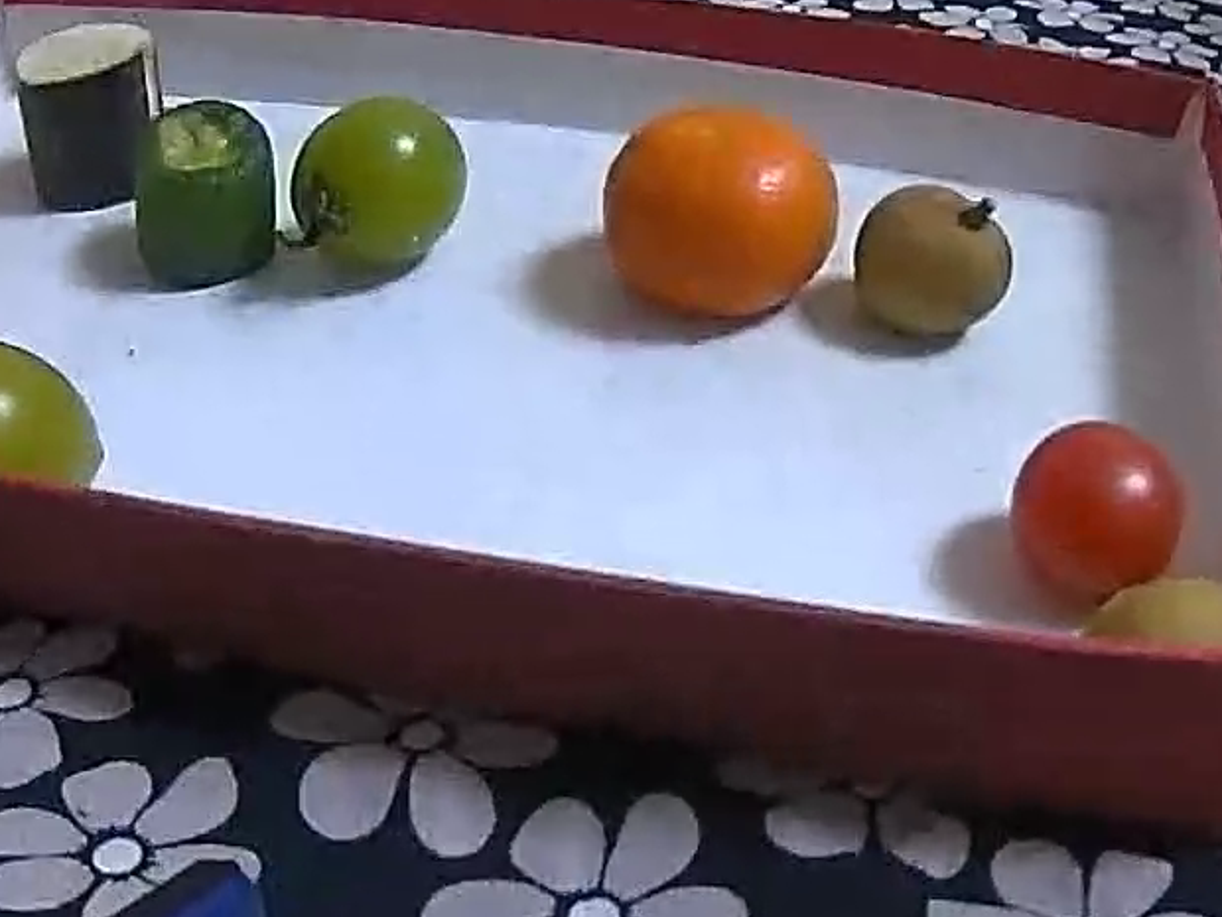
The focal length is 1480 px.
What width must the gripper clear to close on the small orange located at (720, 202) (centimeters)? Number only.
4.2
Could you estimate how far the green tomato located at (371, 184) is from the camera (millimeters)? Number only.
266
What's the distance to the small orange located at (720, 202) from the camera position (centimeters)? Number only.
25.7
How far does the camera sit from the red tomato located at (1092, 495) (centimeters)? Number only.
20.9
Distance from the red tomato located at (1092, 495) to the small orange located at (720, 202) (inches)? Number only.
3.5
